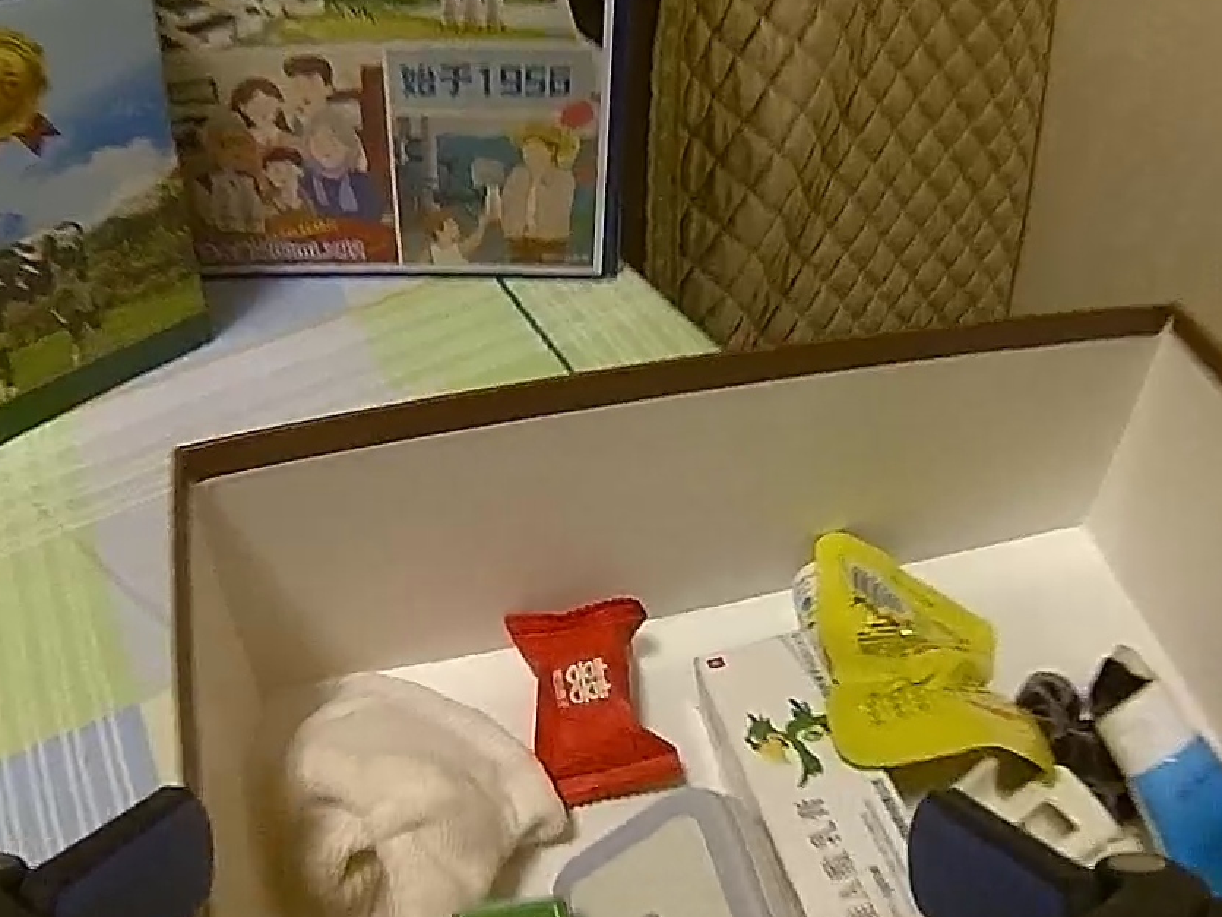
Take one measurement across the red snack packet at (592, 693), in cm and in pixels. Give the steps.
Actual size ≈ 6.3 cm
Endpoints: (573, 611), (616, 794)
Size in the image = √((616 - 573)² + (794 - 611)²) = 188 px
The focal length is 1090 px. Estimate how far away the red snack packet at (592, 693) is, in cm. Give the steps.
Distance from the camera = focal length · actual size / size in the image = 1090 · 6.3 / 188 = 36.5 cm
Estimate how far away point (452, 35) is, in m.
0.441
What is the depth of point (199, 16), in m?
0.428
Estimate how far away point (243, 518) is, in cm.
30.7
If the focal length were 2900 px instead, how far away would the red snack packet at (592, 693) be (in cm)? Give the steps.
Distance from the camera = focal length · actual size / size in the image = 2900 · 6.3 / 188 = 97.2 cm
